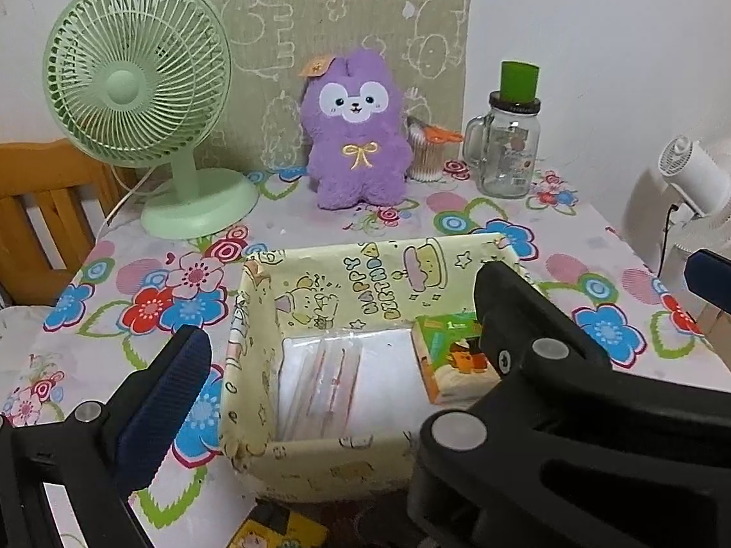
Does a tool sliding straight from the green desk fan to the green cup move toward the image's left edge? no
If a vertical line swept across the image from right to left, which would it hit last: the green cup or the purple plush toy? the purple plush toy
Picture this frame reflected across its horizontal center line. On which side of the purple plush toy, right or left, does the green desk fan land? left
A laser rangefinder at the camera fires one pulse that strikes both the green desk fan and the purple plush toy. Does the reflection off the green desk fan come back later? no
